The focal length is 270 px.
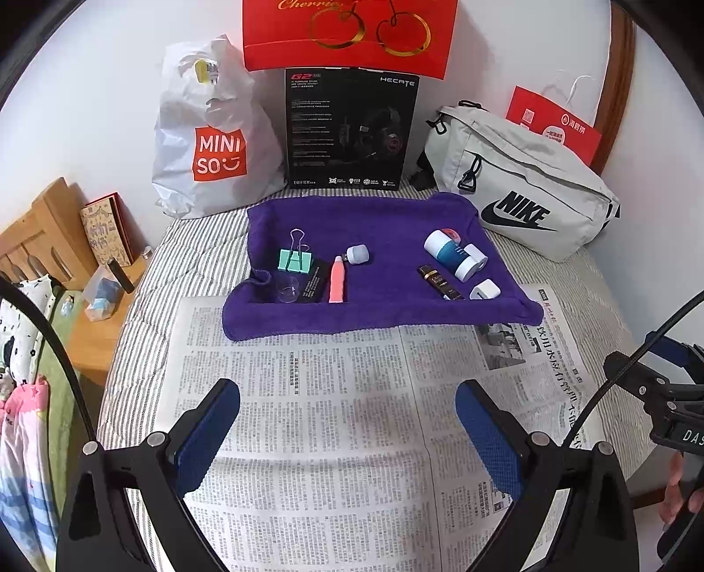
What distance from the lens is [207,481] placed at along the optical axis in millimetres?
184

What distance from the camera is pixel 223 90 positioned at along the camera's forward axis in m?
0.23

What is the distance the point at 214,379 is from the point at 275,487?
0.13 meters

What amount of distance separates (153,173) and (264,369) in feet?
1.29

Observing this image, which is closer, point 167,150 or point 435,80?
point 167,150

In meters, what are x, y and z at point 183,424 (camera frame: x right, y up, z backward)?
(-0.056, -0.040, -0.072)

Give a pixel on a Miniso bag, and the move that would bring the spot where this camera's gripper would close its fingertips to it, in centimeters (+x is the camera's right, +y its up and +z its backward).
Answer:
[206, 131], offset (-20.3, 28.3, -15.8)

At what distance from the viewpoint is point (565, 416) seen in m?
0.23

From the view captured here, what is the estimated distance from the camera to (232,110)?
258mm

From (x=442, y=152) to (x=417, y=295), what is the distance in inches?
11.66

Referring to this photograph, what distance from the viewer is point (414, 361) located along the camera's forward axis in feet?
0.92

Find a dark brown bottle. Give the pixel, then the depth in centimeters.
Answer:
(434,280), 33.1 centimeters

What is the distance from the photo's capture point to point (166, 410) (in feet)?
0.73

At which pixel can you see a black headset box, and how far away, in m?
(349, 128), 0.378 m

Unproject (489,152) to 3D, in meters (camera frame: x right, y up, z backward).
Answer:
(0.232, 0.251, -0.349)

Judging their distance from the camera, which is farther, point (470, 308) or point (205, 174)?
point (205, 174)

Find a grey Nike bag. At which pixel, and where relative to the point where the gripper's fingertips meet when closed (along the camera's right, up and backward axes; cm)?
(519, 185), offset (28.4, 23.3, -21.9)

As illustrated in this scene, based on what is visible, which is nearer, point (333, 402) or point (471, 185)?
point (333, 402)

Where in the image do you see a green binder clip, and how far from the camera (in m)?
(295, 260), 0.334 m

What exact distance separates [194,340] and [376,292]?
22.4cm

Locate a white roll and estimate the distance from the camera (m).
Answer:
[477,255], 0.343 m

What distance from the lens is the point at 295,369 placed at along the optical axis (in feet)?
0.88

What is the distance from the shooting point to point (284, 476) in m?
0.20
